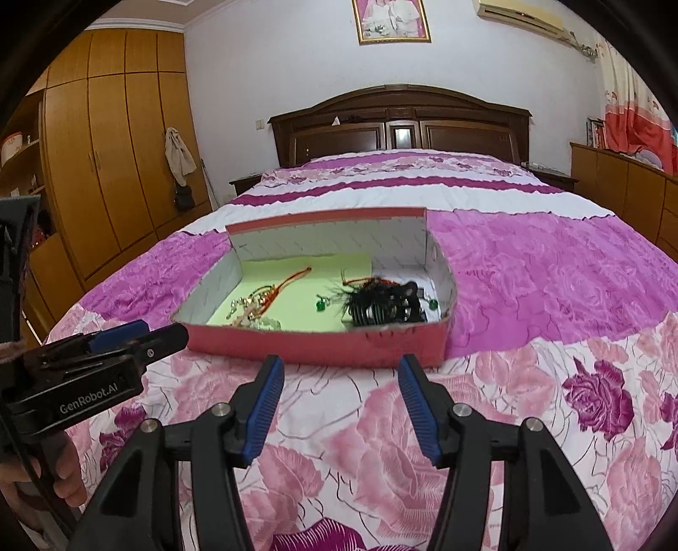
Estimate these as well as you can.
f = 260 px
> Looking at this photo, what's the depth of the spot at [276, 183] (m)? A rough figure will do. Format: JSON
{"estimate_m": 1.2}
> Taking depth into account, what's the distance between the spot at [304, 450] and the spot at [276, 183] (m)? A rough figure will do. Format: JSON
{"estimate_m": 1.3}
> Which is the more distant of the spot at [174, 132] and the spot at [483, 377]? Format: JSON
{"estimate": "spot at [174, 132]"}
